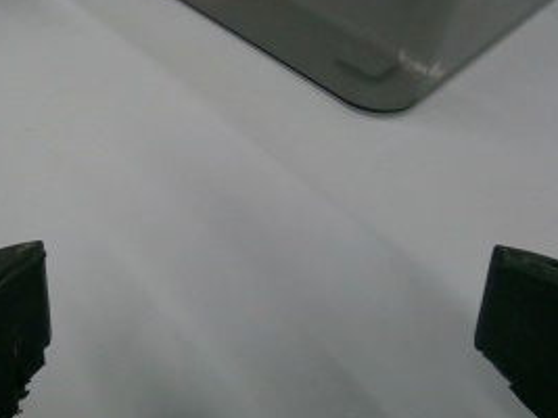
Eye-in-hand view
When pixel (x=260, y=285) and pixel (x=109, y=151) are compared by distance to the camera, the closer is pixel (x=260, y=285).
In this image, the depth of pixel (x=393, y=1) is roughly 0.239 m.
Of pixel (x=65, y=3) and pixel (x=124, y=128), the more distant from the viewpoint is pixel (x=65, y=3).
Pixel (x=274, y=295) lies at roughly 0.140 m from the camera.
